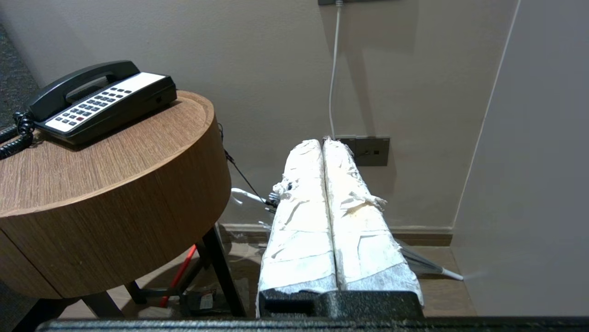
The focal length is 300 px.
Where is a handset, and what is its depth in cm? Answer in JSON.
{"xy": [48, 102], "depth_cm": 48.5}
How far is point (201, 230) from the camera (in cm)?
48.1
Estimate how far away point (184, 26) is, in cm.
64.9
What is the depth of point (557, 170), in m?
0.467
